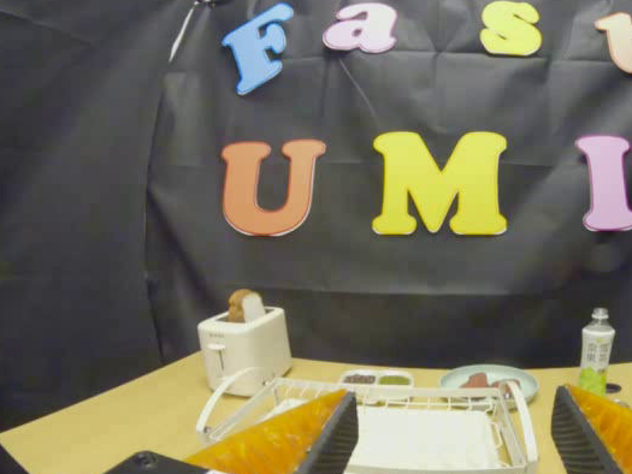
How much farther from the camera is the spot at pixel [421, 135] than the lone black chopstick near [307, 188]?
The camera can't see the lone black chopstick from here.
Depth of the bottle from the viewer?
about 508 mm
